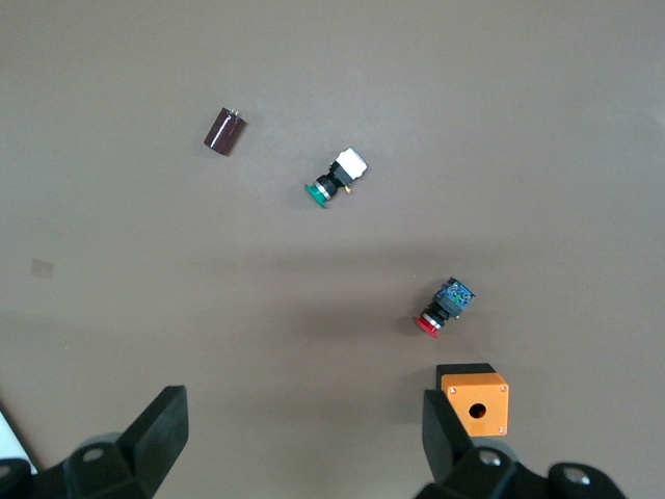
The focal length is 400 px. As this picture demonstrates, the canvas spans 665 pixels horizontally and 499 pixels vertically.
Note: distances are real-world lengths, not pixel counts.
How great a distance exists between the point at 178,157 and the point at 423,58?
33.7cm

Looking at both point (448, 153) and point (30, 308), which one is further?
point (30, 308)

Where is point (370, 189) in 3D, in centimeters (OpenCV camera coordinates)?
(4.6, -8.0, 52.5)

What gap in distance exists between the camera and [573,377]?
22.19 inches

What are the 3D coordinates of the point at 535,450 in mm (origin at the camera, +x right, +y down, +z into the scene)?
(293, 292, 582)

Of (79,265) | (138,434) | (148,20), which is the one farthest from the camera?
(79,265)

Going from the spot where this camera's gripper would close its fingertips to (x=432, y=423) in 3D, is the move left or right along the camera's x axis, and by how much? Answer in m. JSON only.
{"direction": "right", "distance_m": 0.043}

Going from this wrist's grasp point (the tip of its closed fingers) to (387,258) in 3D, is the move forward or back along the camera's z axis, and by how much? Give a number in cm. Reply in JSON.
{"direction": "forward", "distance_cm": 37.6}

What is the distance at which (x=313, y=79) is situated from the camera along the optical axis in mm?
504

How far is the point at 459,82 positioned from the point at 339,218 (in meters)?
0.23

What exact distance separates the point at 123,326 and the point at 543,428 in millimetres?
619

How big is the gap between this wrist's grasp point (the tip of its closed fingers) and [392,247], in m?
0.39

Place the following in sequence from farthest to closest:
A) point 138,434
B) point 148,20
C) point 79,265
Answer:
point 79,265
point 148,20
point 138,434

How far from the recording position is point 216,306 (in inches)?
21.83

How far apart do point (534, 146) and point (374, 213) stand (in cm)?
22.2

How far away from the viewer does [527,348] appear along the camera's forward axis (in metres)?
0.56

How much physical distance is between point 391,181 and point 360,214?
5.9 centimetres

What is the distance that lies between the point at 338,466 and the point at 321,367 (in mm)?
158

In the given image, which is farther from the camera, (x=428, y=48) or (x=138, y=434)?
(x=428, y=48)

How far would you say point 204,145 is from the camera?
51.9 cm

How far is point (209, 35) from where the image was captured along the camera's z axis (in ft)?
1.63

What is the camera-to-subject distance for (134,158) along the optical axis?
1.716ft

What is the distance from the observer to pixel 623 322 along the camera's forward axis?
0.55m

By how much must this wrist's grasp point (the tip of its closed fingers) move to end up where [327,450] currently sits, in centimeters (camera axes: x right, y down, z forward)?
(0.0, 23.3, 42.4)

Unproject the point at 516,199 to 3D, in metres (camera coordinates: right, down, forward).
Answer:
(0.238, -0.068, 0.524)

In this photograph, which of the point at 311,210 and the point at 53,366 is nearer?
the point at 311,210

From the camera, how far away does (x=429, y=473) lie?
591 millimetres
